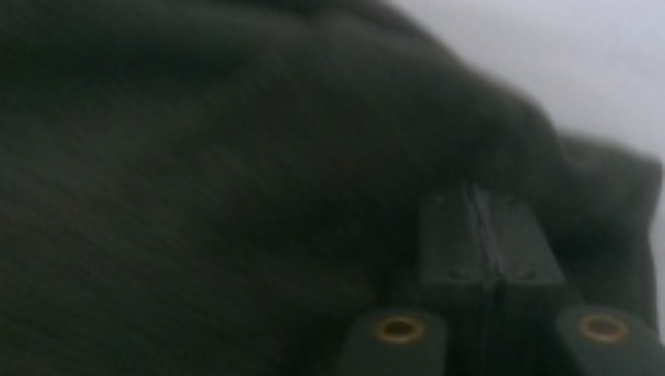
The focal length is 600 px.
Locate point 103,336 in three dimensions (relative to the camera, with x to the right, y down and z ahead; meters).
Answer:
(-0.046, 0.030, 0.128)

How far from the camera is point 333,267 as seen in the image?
0.132 meters

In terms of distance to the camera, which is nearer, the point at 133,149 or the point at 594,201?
the point at 594,201

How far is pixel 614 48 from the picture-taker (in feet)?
0.489

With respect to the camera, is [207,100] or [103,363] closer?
[103,363]

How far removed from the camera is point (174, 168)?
144 mm

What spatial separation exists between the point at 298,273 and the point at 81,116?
7.4cm

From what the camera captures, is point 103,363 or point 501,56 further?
point 501,56

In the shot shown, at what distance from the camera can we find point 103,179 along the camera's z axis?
5.87 inches

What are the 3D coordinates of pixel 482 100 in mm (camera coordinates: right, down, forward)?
(32, -19, 125)

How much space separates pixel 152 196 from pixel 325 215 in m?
0.040

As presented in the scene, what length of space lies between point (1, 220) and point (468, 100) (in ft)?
0.363

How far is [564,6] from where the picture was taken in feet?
0.511

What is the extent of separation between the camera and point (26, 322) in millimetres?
134

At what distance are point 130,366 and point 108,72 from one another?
0.257 feet

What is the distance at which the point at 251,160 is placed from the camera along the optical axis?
138 millimetres

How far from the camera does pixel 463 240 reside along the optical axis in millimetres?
94

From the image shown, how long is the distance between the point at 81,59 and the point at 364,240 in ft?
0.297

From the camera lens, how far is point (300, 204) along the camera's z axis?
0.135 meters

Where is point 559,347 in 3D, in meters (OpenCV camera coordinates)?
(0.027, 0.019, 0.069)
